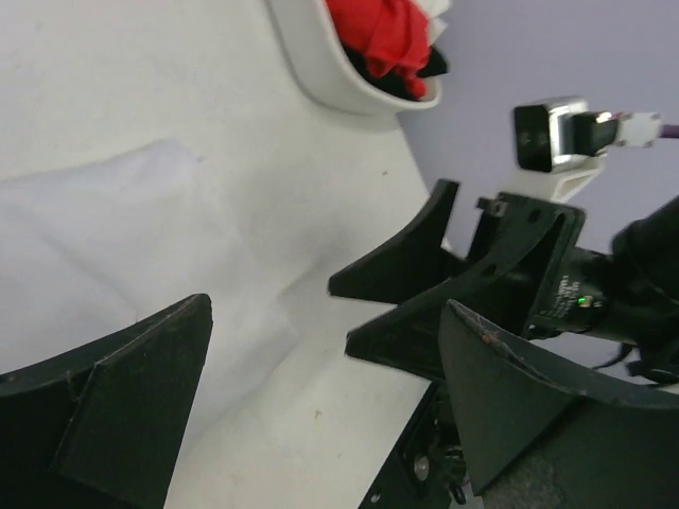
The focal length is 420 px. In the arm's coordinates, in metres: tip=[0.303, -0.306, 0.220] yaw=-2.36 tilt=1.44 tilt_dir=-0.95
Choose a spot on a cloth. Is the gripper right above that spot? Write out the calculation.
Cloth: pixel (109, 241)
Spot straight below the gripper: (100, 376)
Offset right in the image ≈ -0.019 m (as if seen from straight overhead; perspective puts the point's pixel right of the landing spot)
Offset up in the image ≈ 0.088 m
Image right, in the arm's axes = (cos(yaw), sin(yaw)) = (cos(-2.36), sin(-2.36)) = (-0.710, -0.704)
Image up, in the arm's axes = (-sin(yaw), cos(yaw)) = (0.704, -0.710)
Move = offset right × image right + offset up × image up = -0.019 × (-0.710, -0.704) + 0.088 × (0.704, -0.710) = (0.075, -0.049) m
Goal = tip + move = (0.303, -0.306) + (0.075, -0.049) = (0.378, -0.355) m
Length of the move = √(0.075² + (-0.049)²) = 0.090 m
Lined up (within 0.02 m)? 0.090 ≥ 0.02, so no
